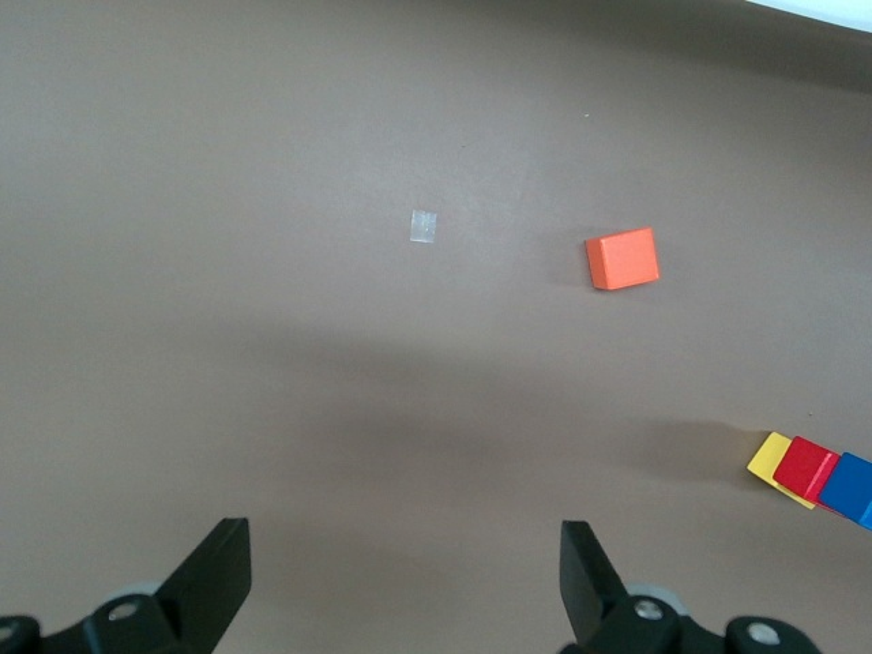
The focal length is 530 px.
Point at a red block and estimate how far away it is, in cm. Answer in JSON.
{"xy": [804, 470], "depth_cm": 49.8}
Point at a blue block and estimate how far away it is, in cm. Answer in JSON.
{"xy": [846, 493], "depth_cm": 46.3}
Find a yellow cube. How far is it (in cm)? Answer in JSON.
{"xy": [773, 450], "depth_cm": 54.5}
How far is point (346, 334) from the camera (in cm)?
54.1
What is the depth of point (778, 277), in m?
0.538
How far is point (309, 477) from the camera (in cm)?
56.3
